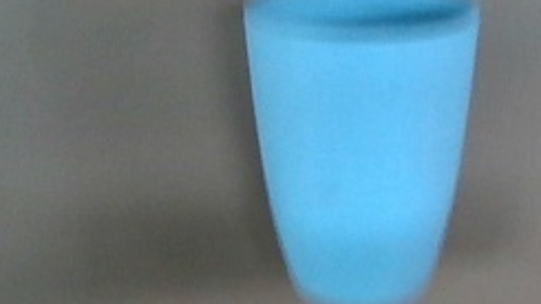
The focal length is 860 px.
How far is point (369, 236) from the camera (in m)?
0.294
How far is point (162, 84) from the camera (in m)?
0.324
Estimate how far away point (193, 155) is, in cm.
33.5
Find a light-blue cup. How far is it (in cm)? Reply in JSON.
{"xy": [358, 58], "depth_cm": 25.8}
